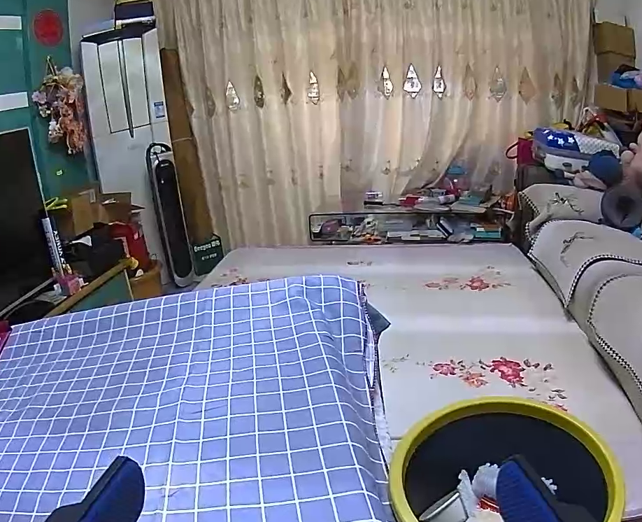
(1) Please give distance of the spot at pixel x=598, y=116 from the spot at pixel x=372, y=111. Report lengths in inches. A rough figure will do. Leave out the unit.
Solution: 58
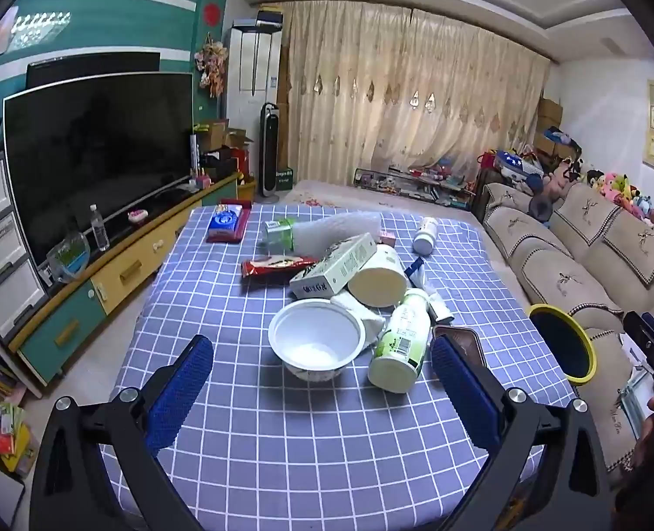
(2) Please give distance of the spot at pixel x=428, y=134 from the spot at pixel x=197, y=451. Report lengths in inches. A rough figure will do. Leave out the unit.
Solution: 120
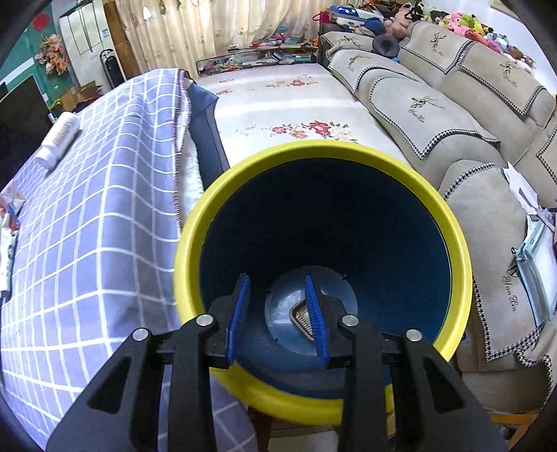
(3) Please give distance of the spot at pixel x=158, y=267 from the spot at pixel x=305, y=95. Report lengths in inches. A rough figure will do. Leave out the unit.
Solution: 57
